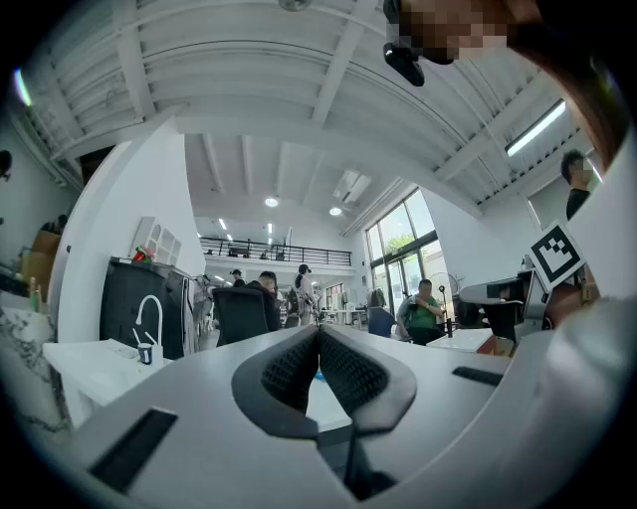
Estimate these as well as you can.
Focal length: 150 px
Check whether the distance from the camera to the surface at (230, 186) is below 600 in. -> Yes
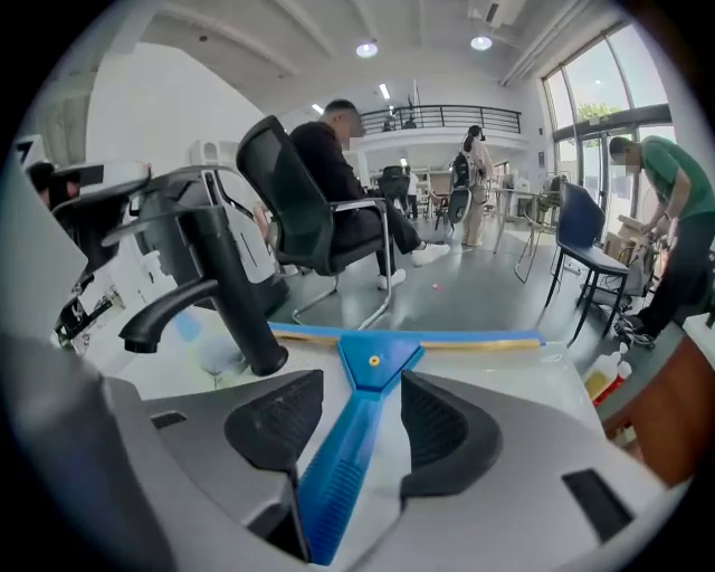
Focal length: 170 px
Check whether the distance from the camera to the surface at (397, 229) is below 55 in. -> Yes
